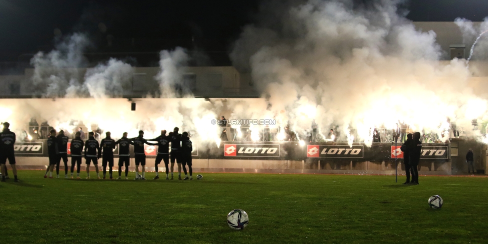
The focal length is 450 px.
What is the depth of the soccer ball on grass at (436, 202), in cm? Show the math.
Edge pixels: (427, 201), (443, 201)
Physical span ~ 30.3 cm
Span in pixels = 443 - 427 = 16 px
Distance = focal length * physical span / span in pixels = 450 * 30.3 / 16 = 852.2 cm
